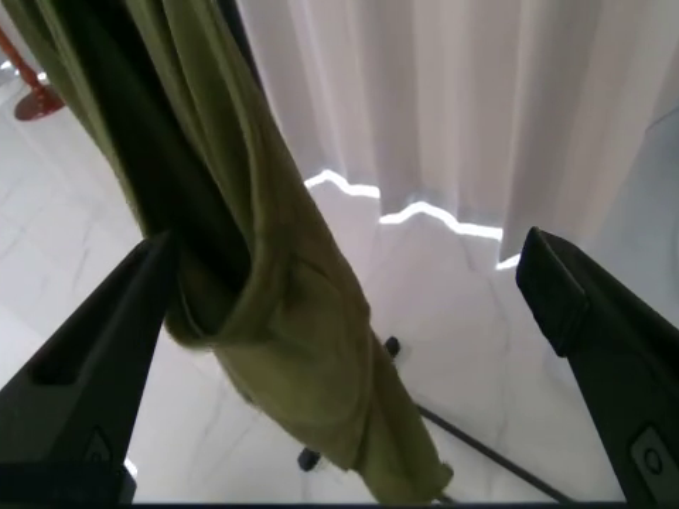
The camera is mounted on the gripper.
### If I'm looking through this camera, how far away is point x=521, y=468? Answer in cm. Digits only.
102.8

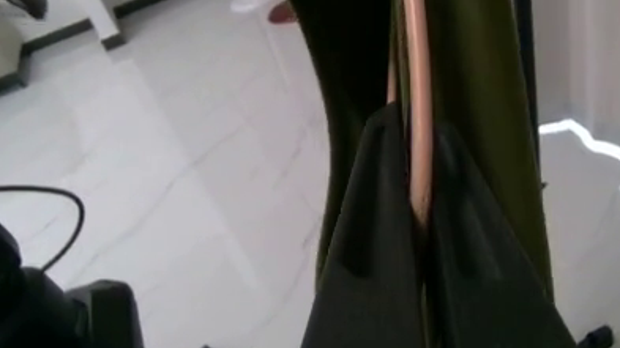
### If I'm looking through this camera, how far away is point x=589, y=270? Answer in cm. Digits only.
124.5

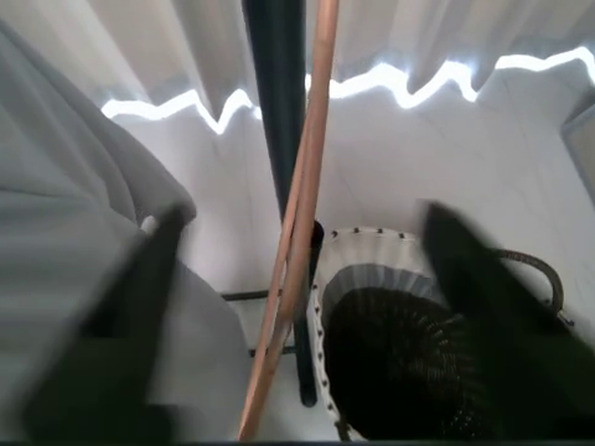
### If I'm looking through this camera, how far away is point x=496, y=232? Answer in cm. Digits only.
113.5

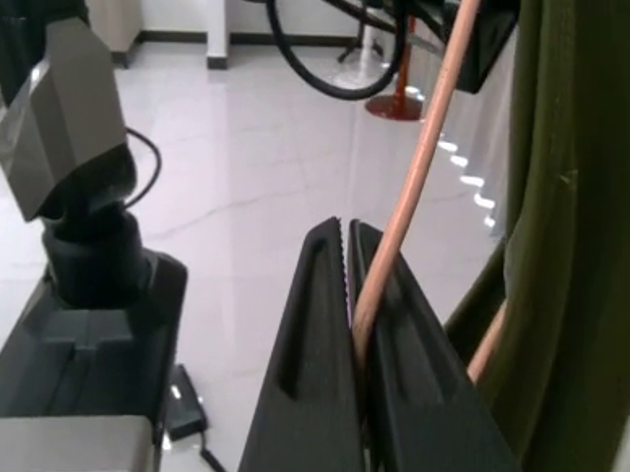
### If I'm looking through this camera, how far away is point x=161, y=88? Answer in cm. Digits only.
343.2

